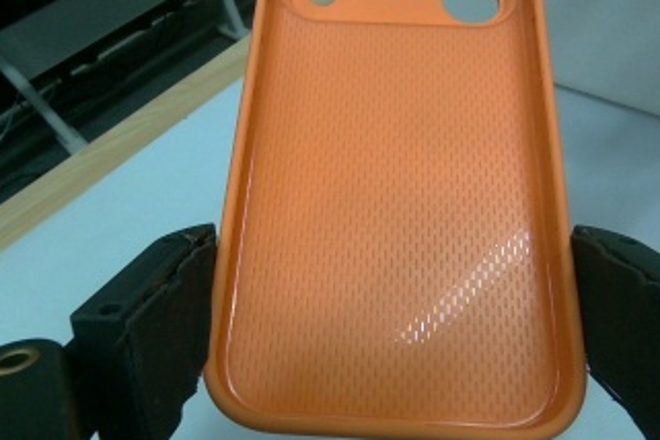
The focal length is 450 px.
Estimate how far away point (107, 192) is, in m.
0.346
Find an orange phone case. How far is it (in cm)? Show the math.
Position in the image: (395, 334)
Opposite edges: (225, 216), (566, 216)
Size in pixels = 566 - 225 = 341 px
Real size: about 7.2 cm
Distance from the camera = focal length * real size / size in pixels = 450 * 7.2 / 341 = 9.5 cm
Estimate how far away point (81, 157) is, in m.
0.420
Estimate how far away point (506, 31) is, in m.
0.113
